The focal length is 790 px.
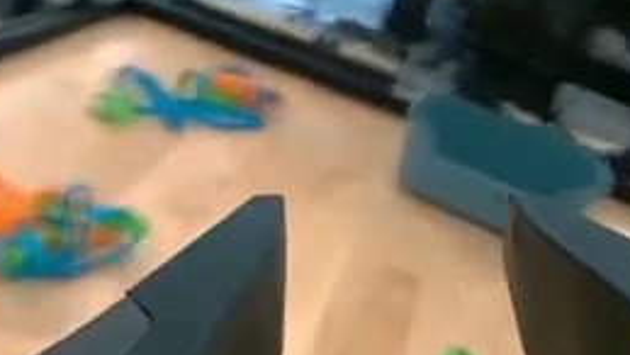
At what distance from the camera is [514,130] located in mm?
652

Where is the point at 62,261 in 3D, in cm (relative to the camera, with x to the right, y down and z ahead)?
(-12.4, 4.0, 39.1)

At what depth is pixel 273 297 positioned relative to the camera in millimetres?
99

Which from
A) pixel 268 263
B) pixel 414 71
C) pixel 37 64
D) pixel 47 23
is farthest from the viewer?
pixel 414 71

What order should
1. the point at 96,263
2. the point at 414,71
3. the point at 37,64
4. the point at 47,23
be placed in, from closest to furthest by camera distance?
the point at 96,263 → the point at 37,64 → the point at 47,23 → the point at 414,71

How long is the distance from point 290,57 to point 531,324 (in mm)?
692

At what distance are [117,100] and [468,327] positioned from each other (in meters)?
0.30

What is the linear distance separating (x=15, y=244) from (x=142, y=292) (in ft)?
1.09

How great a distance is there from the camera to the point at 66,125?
1.749 feet

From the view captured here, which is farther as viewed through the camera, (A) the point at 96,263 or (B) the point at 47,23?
(B) the point at 47,23

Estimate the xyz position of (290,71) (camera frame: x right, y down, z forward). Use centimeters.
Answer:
(-2.4, -10.6, 77.4)

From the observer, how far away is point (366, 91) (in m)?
0.77

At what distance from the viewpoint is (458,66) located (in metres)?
0.77

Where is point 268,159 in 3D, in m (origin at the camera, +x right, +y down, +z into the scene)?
(-0.034, -0.015, 0.584)

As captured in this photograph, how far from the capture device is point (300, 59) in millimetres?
776

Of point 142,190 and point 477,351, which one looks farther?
point 142,190

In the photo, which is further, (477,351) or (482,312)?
(482,312)

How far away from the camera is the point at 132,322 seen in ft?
0.23

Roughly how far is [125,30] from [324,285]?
0.39 meters

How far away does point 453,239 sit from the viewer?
56.5cm

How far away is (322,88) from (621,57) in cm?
49.4

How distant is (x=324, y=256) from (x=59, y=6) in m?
0.38

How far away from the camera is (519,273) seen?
0.10 meters
